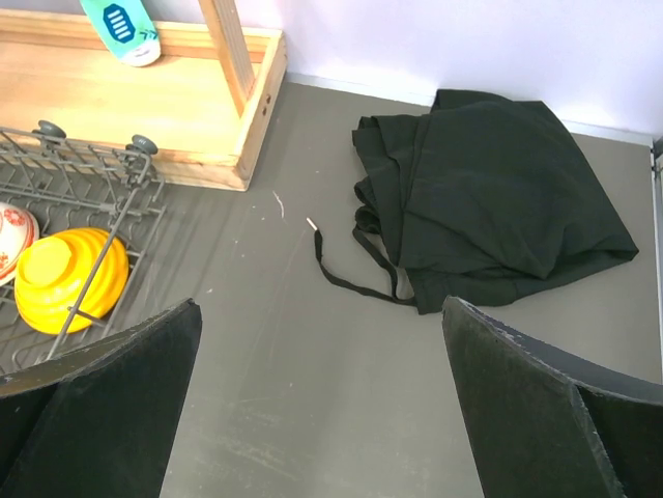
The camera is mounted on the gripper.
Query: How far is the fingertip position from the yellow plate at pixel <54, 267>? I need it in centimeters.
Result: 38.3 centimeters
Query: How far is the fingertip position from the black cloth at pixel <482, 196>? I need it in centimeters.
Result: 32.8 centimeters
